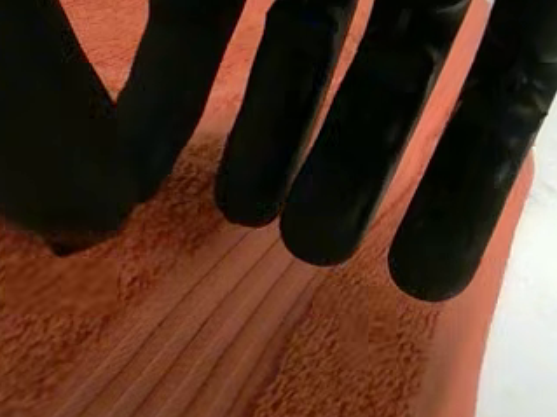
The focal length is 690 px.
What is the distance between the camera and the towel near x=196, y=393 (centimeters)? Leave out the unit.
12.8
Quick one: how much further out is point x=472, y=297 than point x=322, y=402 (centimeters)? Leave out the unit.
5.9
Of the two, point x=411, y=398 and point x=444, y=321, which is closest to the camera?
point x=411, y=398
